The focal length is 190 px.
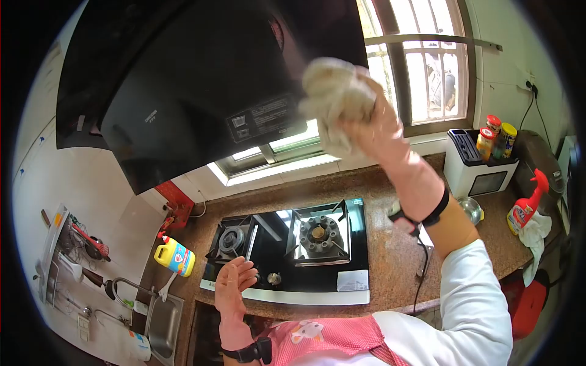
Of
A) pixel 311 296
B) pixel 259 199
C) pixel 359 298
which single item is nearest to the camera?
pixel 359 298

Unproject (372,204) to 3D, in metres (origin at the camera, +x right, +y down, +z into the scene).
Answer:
(0.292, 0.052, 0.687)

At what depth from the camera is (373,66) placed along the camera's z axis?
22.71 inches

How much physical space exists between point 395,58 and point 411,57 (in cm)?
18.1

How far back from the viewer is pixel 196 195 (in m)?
0.992

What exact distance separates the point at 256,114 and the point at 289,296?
0.552m

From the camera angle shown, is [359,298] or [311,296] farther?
[311,296]

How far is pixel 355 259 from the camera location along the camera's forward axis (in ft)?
1.810

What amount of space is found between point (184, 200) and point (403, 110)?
48.83 inches

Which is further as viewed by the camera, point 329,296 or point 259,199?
point 259,199

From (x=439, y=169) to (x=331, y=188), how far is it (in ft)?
1.635

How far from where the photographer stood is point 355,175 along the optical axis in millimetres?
734

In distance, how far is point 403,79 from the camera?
0.472 m

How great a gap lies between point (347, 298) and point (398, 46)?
31.54 inches

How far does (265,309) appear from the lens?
1.839ft

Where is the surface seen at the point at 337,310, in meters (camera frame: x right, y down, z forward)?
(0.123, 0.367, 0.479)

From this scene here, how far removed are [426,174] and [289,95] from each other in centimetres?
22.1

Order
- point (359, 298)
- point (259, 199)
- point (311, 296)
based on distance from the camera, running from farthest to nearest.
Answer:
point (259, 199) > point (311, 296) > point (359, 298)

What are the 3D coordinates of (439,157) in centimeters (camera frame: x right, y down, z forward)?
(59.0, -14.0, 60.4)

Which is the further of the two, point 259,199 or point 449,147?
point 259,199

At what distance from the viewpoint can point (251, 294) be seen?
0.612 metres

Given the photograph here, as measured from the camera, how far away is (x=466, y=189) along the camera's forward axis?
51.0cm

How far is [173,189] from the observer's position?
973mm
